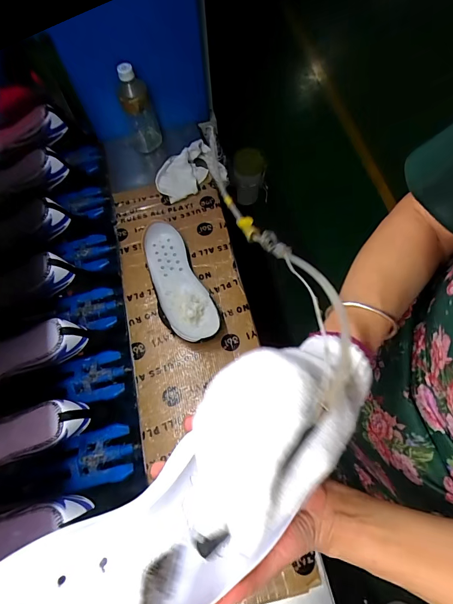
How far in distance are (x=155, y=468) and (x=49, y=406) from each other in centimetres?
34.8

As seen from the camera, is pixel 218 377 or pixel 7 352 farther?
pixel 7 352

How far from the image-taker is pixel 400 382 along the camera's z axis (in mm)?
337

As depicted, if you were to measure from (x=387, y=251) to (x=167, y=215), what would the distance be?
0.50m

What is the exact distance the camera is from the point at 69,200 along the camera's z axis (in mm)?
741

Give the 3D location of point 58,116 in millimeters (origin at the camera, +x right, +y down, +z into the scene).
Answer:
(-367, -403, 731)

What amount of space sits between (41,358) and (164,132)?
56.8cm

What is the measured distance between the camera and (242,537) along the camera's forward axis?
180mm

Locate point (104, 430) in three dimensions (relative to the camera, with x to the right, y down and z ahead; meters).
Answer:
(-0.218, 0.231, 0.595)

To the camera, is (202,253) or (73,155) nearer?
(202,253)

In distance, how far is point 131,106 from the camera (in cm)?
66.1

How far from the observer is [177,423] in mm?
560

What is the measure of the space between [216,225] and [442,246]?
0.46 metres

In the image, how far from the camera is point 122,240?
69.2cm

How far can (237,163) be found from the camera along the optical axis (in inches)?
32.94

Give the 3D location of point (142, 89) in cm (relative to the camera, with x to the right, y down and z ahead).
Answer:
(-16.2, -40.9, 64.6)

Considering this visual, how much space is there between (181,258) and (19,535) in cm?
49.2

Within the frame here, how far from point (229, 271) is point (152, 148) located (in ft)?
1.15

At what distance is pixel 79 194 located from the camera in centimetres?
74.9

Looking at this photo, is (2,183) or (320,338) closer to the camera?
(320,338)

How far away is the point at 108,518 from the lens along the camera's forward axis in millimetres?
206

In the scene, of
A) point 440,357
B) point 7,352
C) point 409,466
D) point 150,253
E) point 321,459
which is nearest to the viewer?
point 321,459

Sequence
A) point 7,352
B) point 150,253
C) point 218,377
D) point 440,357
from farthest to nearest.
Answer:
point 150,253
point 7,352
point 440,357
point 218,377
